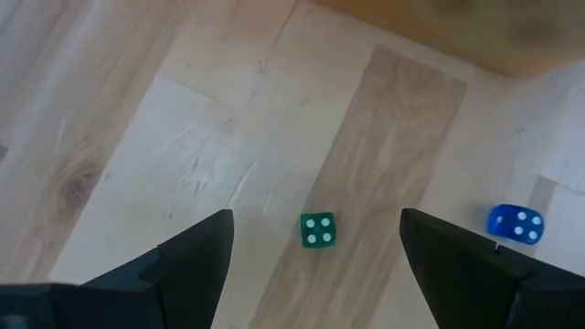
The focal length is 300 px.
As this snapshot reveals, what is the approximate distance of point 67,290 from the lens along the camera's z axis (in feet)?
0.120

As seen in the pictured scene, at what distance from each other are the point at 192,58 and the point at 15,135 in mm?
87

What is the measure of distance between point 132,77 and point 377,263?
139mm

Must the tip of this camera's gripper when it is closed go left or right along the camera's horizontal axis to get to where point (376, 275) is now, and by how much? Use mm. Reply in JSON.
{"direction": "right", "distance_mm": 25}

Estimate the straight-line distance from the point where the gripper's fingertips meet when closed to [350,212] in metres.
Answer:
0.024

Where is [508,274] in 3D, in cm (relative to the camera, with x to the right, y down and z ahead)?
(4.5, 2.2, 6.1)

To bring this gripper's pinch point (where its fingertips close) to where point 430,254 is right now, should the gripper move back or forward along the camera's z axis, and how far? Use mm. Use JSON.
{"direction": "back", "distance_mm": 21}

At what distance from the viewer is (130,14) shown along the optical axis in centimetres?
13.9

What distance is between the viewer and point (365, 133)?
5.24 inches

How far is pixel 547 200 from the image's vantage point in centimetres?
13.0

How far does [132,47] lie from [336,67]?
3.77 inches

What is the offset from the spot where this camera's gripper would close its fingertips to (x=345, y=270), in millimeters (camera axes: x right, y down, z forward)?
(12, 25, 17)

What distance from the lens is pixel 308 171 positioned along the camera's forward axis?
131mm

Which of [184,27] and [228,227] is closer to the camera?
[228,227]

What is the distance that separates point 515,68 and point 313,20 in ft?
0.302

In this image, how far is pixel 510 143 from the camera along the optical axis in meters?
0.133

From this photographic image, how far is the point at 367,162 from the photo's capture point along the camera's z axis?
0.432ft

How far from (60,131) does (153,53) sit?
0.055 metres

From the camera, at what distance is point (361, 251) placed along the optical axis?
0.418 feet

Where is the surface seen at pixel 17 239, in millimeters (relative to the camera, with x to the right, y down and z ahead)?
(-121, 32, 128)

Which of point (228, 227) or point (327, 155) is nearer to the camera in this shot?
point (228, 227)

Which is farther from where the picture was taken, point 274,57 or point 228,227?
point 274,57

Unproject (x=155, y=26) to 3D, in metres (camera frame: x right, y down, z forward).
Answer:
(-0.065, -0.066, 0.139)

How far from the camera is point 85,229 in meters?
0.128

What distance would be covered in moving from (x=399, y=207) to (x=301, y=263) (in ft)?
0.162
